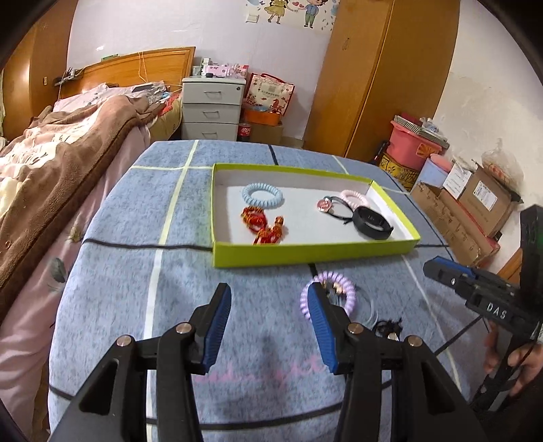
the spot at pixel x=299, y=294 depth estimate:
7 in
the spot at pixel x=427, y=175 depth value:
32 in
nearest to cam (the spot at pixel x=275, y=233|the spot at pixel x=175, y=131):
the spot at pixel x=275, y=233
the spot at pixel x=239, y=269 distance to camera:
8 in
viewer distance to the spot at pixel x=108, y=342:
4 in
d(the spot at pixel x=275, y=233, the spot at pixel x=175, y=131):
50 in
